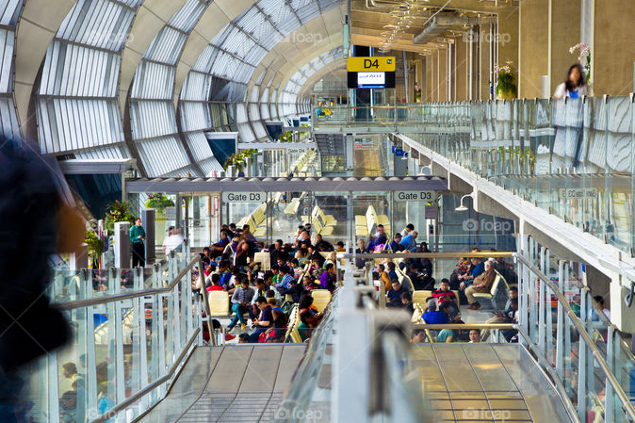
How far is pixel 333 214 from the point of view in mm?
30720

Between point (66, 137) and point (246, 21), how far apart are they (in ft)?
95.2

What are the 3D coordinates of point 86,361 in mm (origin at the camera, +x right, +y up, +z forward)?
(-1526, -988, 6032)

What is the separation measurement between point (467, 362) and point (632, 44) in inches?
540

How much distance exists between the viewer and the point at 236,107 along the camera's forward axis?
77.7m

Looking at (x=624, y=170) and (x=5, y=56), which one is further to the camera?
(x=5, y=56)

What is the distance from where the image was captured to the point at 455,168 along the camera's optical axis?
23.1 meters

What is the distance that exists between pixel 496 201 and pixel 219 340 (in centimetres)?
633

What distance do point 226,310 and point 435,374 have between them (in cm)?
1069

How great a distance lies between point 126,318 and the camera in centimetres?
734

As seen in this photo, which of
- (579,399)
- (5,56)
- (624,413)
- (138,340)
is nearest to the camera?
(624,413)

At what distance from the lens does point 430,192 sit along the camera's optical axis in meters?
28.9

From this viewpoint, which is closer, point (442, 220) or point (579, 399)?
point (579, 399)

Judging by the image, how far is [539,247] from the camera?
7.98m

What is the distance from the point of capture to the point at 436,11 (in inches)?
1690

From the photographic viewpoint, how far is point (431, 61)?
71.4 m

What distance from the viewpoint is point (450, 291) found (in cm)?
1004

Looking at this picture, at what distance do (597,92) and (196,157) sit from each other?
35.6m

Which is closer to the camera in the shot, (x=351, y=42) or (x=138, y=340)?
(x=138, y=340)

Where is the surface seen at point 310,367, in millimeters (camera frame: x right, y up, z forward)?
(-19, -415, 2448)

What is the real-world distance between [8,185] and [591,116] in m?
7.82

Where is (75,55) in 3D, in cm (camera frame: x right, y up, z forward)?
(-857, 555, 3278)

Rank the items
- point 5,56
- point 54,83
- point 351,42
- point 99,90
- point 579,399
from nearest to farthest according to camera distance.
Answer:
point 579,399
point 5,56
point 54,83
point 99,90
point 351,42
